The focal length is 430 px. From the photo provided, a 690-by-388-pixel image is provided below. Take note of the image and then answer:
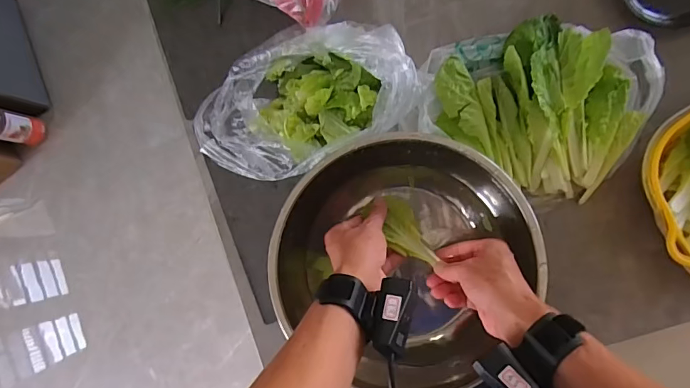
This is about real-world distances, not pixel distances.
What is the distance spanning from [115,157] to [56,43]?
1.697ft

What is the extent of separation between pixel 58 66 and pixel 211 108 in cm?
127.0

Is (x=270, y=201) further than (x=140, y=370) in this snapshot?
No

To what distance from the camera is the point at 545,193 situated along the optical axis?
0.536 m

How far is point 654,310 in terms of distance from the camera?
52.5 centimetres

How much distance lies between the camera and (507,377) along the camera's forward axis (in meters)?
0.380

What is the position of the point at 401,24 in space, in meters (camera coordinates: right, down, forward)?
(0.075, -0.225, 0.577)

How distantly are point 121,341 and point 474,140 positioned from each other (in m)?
1.365

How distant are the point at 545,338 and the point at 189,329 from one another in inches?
48.17

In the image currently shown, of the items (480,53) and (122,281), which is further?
(122,281)

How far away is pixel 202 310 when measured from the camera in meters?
1.372

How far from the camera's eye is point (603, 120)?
50.9 centimetres

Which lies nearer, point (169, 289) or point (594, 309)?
point (594, 309)

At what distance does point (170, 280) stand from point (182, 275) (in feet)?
0.133

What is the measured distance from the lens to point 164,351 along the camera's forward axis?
1365 mm

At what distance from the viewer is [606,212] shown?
0.532 metres

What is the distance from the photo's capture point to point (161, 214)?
4.612 feet

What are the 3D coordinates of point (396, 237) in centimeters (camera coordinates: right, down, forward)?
(6.3, 5.3, 53.4)

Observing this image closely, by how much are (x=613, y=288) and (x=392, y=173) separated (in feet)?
1.001

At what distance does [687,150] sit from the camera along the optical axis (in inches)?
19.21

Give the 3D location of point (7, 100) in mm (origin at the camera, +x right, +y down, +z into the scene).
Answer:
(-1050, -289, 1345)
